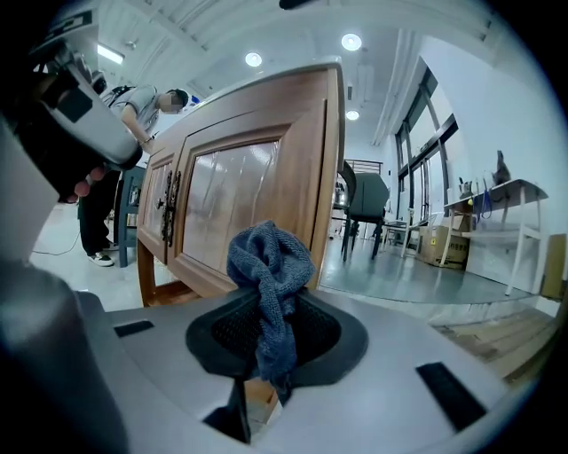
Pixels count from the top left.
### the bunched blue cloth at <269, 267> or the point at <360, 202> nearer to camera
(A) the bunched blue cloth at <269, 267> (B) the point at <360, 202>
A

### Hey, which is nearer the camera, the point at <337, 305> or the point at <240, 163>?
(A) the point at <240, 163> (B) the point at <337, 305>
B

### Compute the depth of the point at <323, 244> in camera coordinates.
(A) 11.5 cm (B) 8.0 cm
A

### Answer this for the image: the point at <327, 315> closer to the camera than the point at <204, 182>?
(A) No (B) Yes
B

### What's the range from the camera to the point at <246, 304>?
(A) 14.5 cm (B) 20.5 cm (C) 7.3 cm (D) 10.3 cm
C

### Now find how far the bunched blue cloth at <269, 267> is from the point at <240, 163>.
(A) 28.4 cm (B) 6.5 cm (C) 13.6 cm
C

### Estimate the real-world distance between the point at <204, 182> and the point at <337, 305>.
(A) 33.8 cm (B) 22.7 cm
B

